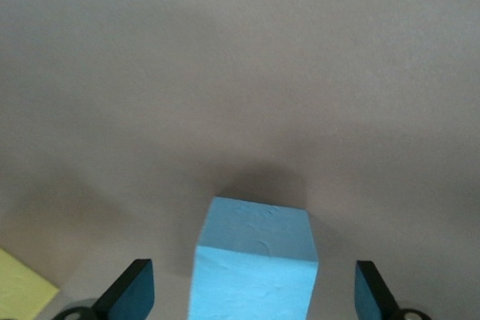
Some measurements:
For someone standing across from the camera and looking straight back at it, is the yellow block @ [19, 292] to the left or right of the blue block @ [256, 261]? Right.
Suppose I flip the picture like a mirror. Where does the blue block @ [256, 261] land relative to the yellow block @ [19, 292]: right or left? Left.
